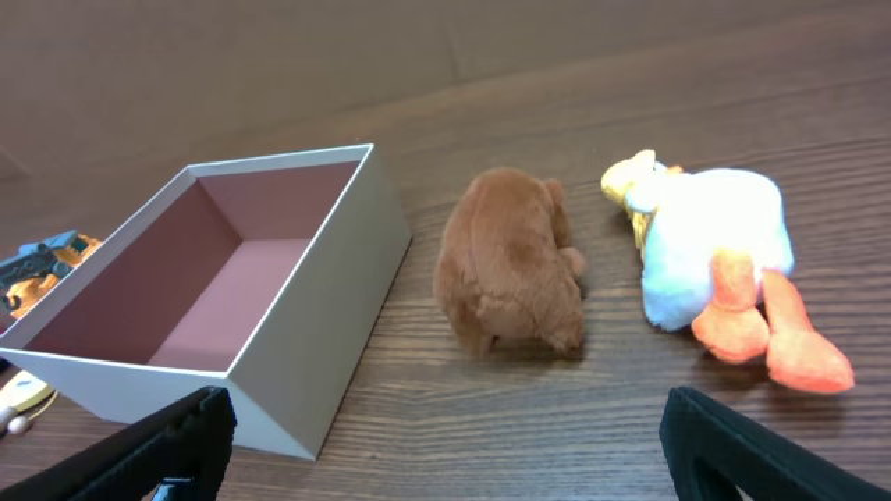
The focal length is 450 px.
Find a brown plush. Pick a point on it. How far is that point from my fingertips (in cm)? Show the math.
Where the fingertips would meet: pixel (440, 414), depth ~ 9.5 cm
Brown plush: pixel (508, 265), depth ~ 23.5 cm
Ahead = object depth - fingertip depth = 23.5 - 9.5 = 14.0 cm
Right of the fingertips ~ 3.5 cm
Down from the fingertips ~ -2.6 cm
Straight-line distance = sqrt(ahead**2 + right**2 + down**2) = sqrt(14.0**2 + 3.5**2 + (-2.6)**2) = 14.7 cm
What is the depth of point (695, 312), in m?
0.235
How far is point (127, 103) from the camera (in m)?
0.689
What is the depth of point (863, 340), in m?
0.229
